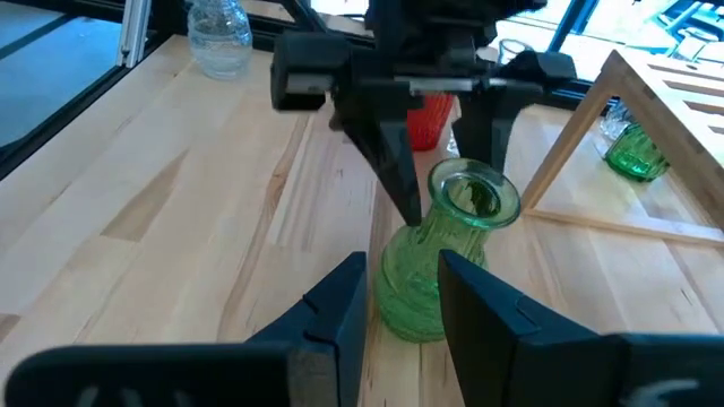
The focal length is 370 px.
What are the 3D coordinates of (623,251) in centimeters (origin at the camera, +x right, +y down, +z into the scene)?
(25.7, 4.8, 36.7)

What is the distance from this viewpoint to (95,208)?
304 millimetres

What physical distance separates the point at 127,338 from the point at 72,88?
1.067 ft

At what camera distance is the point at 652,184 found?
1.496 feet

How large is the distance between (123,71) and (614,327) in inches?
23.24

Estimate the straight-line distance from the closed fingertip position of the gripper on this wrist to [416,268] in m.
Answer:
0.114

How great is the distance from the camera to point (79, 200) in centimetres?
30.6

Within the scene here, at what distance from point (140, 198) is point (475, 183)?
0.931ft

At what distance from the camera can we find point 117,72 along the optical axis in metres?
0.442

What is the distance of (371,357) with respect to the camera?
0.256 metres

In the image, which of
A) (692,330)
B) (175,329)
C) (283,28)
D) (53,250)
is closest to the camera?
(175,329)

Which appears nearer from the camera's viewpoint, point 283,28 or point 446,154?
point 446,154

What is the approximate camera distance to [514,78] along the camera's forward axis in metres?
0.228

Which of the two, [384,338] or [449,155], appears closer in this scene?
[384,338]

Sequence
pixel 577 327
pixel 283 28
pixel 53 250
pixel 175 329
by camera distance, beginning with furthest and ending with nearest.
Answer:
pixel 283 28 > pixel 53 250 > pixel 175 329 > pixel 577 327

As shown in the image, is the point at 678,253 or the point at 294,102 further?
the point at 678,253

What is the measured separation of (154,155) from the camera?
1.170ft

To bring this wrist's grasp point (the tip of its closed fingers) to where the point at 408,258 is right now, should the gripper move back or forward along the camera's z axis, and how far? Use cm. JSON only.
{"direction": "forward", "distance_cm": 11.3}

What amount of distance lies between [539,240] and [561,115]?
277mm

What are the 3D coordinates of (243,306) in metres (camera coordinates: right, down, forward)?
(-0.091, 0.075, 0.267)

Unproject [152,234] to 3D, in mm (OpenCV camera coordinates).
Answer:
(-176, 25, 295)

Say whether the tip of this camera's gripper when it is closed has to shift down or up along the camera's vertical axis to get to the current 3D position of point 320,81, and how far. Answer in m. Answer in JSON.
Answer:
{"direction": "up", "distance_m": 0.080}

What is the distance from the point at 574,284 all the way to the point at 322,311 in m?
0.329

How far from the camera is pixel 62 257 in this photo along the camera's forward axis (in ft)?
0.885

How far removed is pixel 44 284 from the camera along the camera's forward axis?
0.834 feet

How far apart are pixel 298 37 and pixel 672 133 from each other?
0.700ft

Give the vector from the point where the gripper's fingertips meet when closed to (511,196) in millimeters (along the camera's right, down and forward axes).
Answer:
(66, -23, 88)
